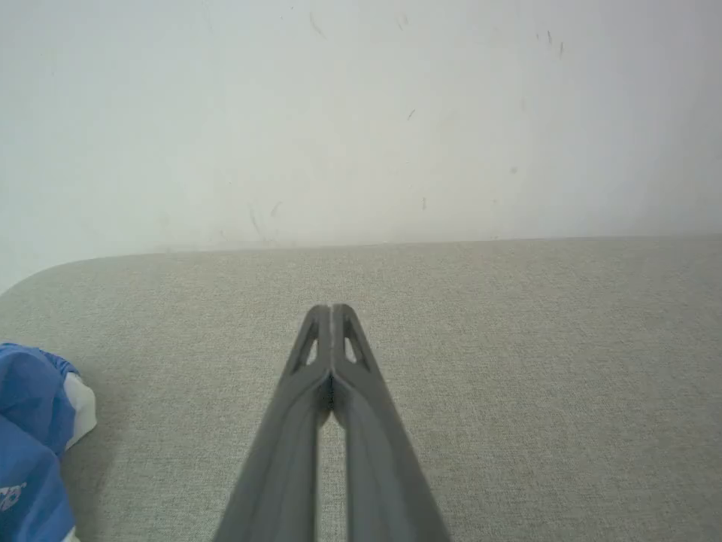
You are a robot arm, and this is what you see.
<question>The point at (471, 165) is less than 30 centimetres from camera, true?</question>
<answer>No</answer>
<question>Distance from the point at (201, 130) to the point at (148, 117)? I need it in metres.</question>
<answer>Roughly 0.071 metres</answer>
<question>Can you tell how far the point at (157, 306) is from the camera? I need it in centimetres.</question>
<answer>Roughly 35.0 centimetres</answer>
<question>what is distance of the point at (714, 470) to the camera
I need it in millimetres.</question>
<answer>Roughly 208 millimetres</answer>
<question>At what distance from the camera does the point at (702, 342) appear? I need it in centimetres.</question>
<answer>Roughly 28.9 centimetres</answer>
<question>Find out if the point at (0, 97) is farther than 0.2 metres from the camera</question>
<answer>Yes</answer>
